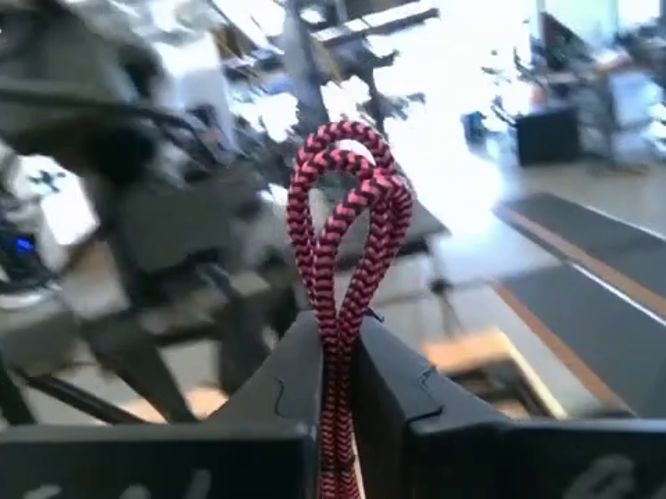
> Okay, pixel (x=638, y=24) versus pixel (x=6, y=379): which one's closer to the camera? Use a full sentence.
Checking pixel (x=638, y=24) against pixel (x=6, y=379), the one with less depth is pixel (x=6, y=379).
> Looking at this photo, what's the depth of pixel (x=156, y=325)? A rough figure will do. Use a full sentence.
From the viewpoint of this photo, pixel (x=156, y=325) is 0.2m away.
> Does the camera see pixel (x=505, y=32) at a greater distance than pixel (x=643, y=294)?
yes
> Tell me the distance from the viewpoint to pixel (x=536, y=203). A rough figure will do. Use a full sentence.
The depth at pixel (x=536, y=203) is 3.7m.
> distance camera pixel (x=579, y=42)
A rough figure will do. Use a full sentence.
Pixel (x=579, y=42) lies at roughly 4.0m from the camera.
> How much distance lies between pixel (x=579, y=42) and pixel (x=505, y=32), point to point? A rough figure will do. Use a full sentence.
Measured in 3D, the distance from pixel (x=579, y=42) to pixel (x=505, y=32) is 0.6m.
